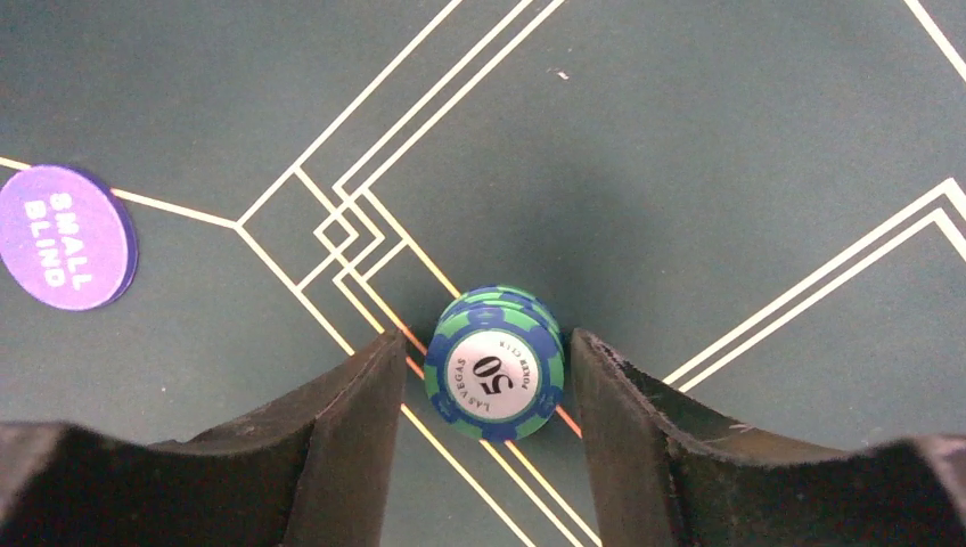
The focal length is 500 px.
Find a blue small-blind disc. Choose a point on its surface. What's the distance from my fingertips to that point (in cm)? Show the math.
Where the fingertips would meet: pixel (485, 368), depth ≈ 14.8 cm
Blue small-blind disc: pixel (66, 238), depth ≈ 16.1 cm
Ahead = object depth - fingertip depth = 16.1 - 14.8 = 1.3 cm
Right of the fingertips ≈ -13.8 cm
Down from the fingertips ≈ -4.0 cm
Distance = √(ahead² + right² + down²) = √(1.3² + (-13.8)² + (-4.0)²) = 14.4 cm
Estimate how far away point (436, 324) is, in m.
0.15
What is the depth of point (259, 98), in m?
0.15
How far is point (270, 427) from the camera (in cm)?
7.7
